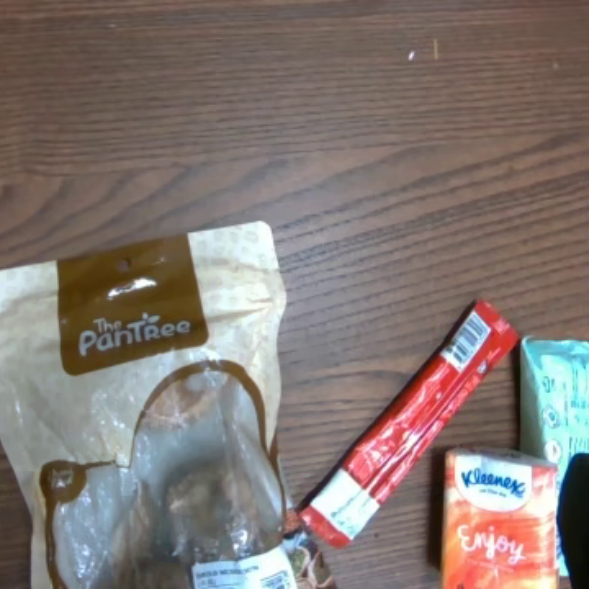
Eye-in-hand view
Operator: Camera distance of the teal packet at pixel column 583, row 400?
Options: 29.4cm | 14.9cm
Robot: 29.4cm
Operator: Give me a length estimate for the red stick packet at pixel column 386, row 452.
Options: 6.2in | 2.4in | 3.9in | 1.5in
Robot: 6.2in
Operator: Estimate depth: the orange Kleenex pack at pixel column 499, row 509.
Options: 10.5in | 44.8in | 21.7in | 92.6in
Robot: 10.5in
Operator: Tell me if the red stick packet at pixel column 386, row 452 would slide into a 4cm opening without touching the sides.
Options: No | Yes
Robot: Yes
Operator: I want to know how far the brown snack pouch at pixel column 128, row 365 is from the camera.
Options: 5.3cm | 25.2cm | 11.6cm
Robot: 25.2cm
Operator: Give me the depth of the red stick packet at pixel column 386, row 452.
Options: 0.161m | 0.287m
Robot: 0.287m
